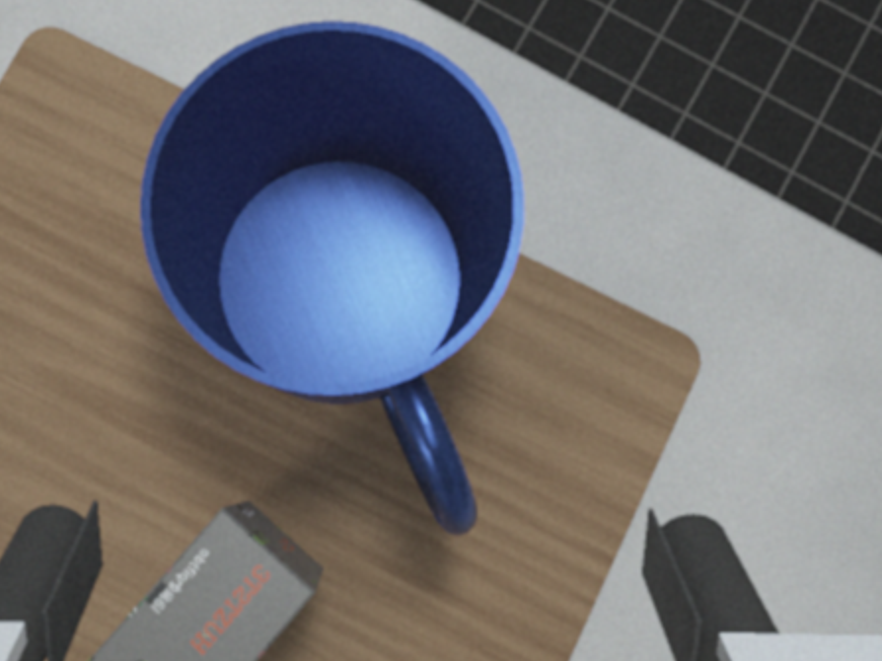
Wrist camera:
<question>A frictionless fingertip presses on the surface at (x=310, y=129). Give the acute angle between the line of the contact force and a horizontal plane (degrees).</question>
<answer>2 deg</answer>
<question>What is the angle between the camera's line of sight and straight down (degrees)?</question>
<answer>9 deg</answer>
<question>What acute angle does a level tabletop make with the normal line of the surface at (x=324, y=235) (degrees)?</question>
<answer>90 deg</answer>
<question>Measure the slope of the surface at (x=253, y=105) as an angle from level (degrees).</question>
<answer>88 deg</answer>
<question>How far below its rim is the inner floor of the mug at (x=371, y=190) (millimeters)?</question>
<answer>101 millimeters</answer>
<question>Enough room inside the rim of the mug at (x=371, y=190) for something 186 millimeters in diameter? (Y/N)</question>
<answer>N</answer>
